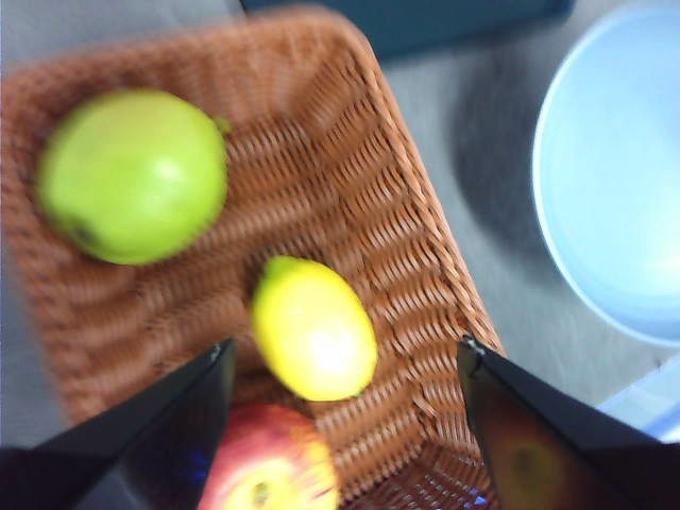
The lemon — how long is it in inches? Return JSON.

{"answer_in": 3.3}

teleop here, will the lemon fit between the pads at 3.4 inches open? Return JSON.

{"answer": true}

